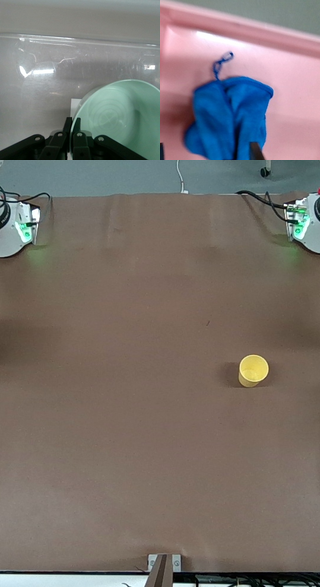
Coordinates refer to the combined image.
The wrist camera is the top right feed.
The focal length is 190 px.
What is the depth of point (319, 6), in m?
0.265
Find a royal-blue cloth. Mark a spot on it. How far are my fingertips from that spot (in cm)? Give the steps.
Where the fingertips would meet: at (206, 149), depth ≈ 16.4 cm
Royal-blue cloth: at (232, 124), depth ≈ 25.4 cm
Ahead = object depth − fingertip depth = 25.4 − 16.4 = 9.0 cm
Right of the fingertips ≈ 2.9 cm
Down from the fingertips ≈ -0.1 cm
Straight-line distance = √(ahead² + right² + down²) = √(9.0² + 2.9² + (-0.1)²) = 9.5 cm
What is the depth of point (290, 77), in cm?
28.5
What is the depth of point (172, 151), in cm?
30.3
